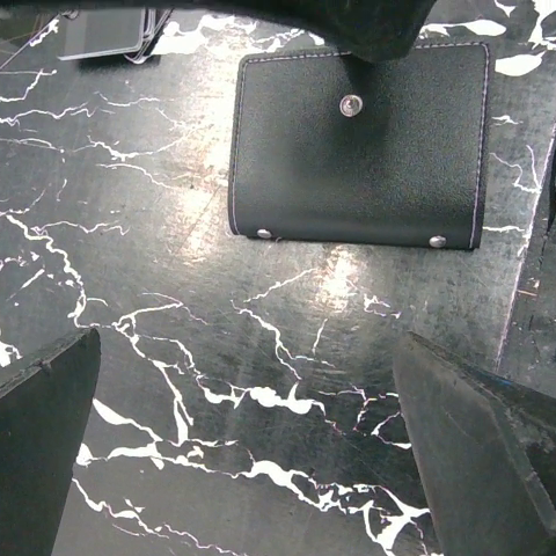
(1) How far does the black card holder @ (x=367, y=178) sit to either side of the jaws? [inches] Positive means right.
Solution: +1.9
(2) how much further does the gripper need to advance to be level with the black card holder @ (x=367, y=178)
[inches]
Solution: 3.1
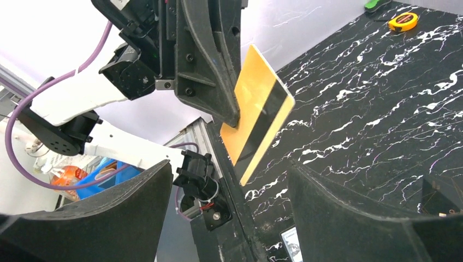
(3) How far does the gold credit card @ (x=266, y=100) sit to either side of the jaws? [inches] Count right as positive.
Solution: +0.9
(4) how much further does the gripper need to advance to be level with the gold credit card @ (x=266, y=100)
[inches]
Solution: 0.8
